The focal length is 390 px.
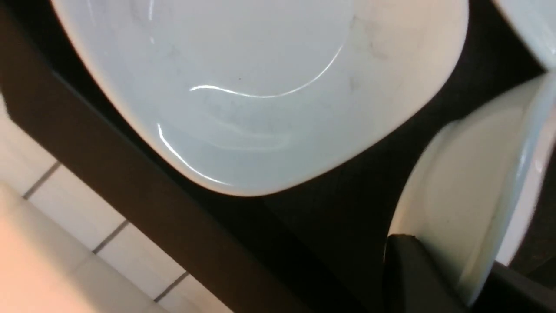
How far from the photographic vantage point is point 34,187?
16.8cm

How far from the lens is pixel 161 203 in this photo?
0.150 metres

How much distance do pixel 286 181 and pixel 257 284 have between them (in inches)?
1.83

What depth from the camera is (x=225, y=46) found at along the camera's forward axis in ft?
0.496

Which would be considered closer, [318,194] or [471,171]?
[471,171]

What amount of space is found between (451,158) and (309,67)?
7.4 cm

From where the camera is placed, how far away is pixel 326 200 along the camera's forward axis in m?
0.183

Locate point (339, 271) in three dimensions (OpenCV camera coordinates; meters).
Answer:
(0.030, 0.055, 0.196)

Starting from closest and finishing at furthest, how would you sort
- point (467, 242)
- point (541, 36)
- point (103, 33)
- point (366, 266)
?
point (467, 242) < point (103, 33) < point (541, 36) < point (366, 266)

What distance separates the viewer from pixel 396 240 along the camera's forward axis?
0.316ft

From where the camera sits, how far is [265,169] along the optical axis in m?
0.154

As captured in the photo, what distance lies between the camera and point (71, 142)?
0.462ft

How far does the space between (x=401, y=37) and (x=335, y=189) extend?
7.2cm

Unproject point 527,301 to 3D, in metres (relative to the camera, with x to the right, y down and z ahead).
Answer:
(0.044, 0.025, 0.070)

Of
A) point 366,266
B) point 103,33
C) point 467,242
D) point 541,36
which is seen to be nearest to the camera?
point 467,242

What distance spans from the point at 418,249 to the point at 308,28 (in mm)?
97

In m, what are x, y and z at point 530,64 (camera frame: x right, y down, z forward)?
(0.107, -0.041, 0.167)

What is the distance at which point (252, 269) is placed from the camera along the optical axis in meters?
0.163

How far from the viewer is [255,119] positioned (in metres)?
0.158

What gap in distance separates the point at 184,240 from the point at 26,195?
0.243 ft

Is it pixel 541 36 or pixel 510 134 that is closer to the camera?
pixel 510 134

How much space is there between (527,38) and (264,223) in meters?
0.132

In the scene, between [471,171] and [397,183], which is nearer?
[471,171]
